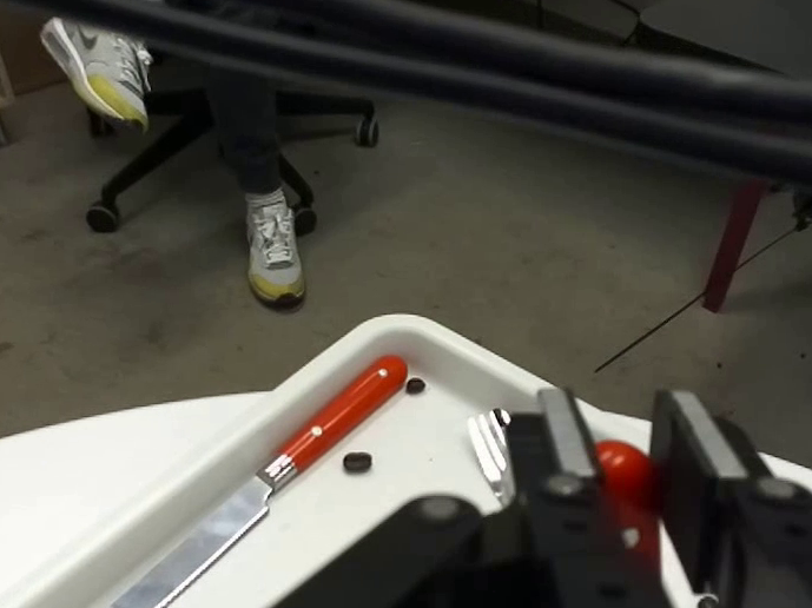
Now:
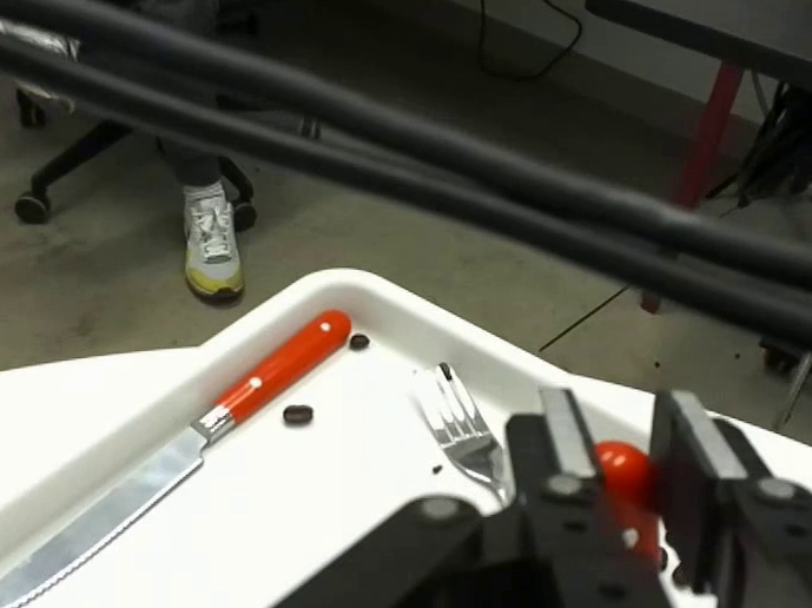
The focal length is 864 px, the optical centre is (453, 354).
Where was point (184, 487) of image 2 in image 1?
[251, 536]
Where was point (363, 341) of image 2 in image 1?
[419, 385]
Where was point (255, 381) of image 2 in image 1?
[316, 429]
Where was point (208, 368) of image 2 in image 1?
[272, 417]
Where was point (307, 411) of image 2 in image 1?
[365, 459]
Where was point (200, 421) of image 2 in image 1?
[266, 470]
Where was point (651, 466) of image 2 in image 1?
on the gripper
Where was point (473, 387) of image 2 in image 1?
hidden
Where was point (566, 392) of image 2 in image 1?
moved
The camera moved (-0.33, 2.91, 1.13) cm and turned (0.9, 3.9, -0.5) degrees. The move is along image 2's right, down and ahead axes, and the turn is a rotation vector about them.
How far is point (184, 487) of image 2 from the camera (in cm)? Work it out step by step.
Same point in image 1: (251, 536)
Lens distortion: small
Corrected for the turn = (251, 536) rotated by (-0.9, -3.9, 0.5) degrees = (185, 552)
Shift in y = 552 − 487 = 65 px
Pixels from centre = 552 − 354 = 198 px
Depth = (focal length × move down − pixels from centre × move ahead) / shift = (864 × 2.91 − 198 × 1.13) / 65 = (2514.24 − 223.74) / 65 = 2290.5 / 65 = 35.2 cm
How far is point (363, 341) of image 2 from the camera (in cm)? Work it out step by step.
Same point in image 1: (419, 385)
Lens distortion: small
Corrected for the turn = (419, 385) rotated by (-0.9, -3.9, 0.5) degrees = (359, 398)
Shift in y = 398 − 341 = 57 px
Pixels from centre = 398 − 354 = 44 px
Depth = (focal length × move down − pixels from centre × move ahead) / shift = (864 × 2.91 − 44 × 1.13) / 57 = (2514.24 − 49.72) / 57 = 2464.52 / 57 = 43.2 cm
